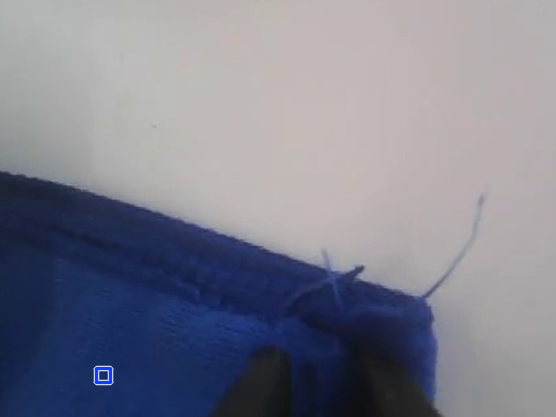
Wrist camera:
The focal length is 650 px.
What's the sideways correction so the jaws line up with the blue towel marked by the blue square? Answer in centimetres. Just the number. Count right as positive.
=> -4.7
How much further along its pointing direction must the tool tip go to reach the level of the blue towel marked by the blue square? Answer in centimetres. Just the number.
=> 1.9
